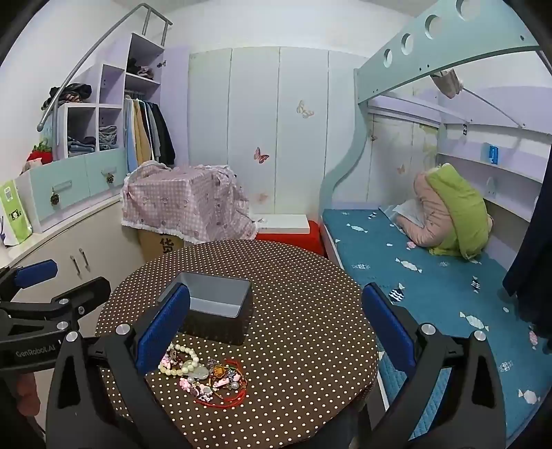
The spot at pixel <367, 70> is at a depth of 107.7 cm.
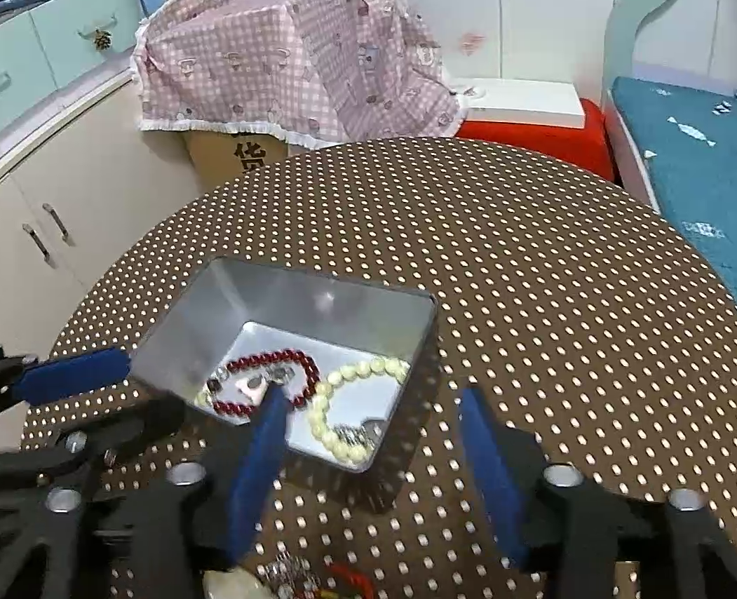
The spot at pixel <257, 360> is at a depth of 27.1 cm.
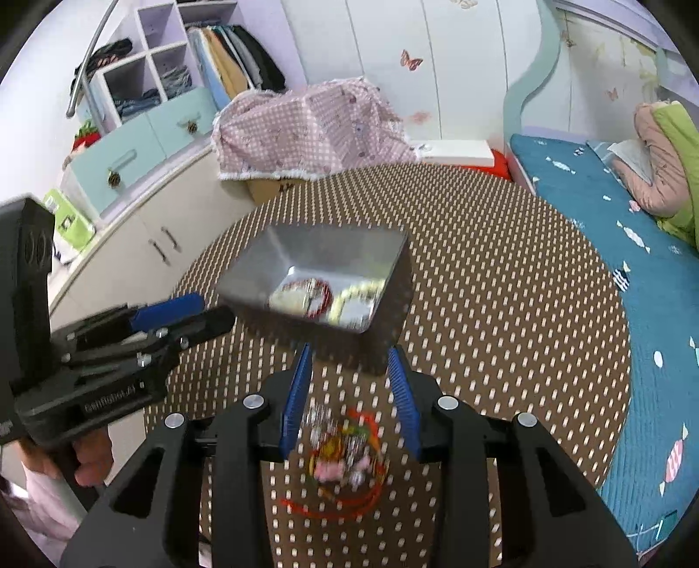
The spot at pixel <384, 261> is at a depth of 23.3 cm.
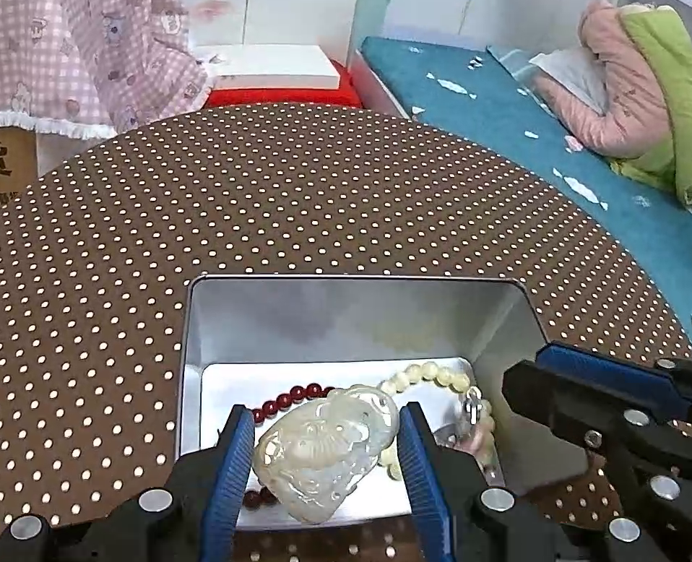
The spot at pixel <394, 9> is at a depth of 134.9 cm.
